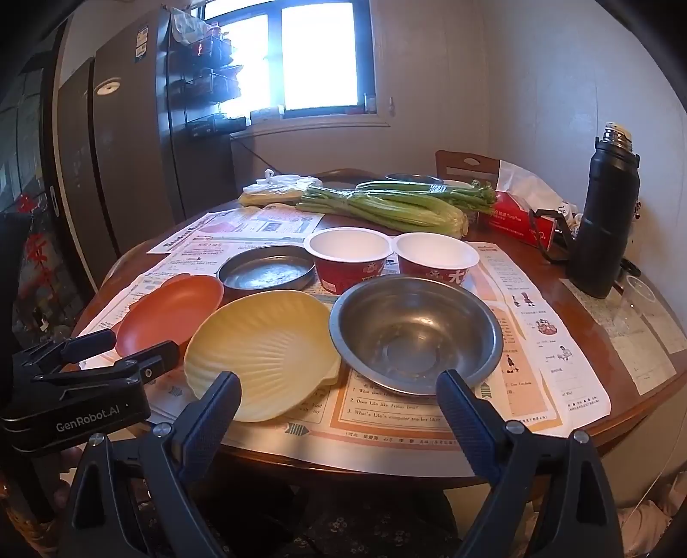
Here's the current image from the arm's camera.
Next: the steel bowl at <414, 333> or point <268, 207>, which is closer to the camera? the steel bowl at <414, 333>
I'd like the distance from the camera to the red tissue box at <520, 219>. roughly 43.3 centimetres
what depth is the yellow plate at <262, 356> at roughly 23.2 centimetres
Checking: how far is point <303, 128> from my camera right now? roughly 125.1 centimetres
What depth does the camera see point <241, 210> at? roughly 65.0 centimetres
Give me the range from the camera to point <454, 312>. roughly 24.2 centimetres
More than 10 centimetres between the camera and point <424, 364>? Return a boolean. true
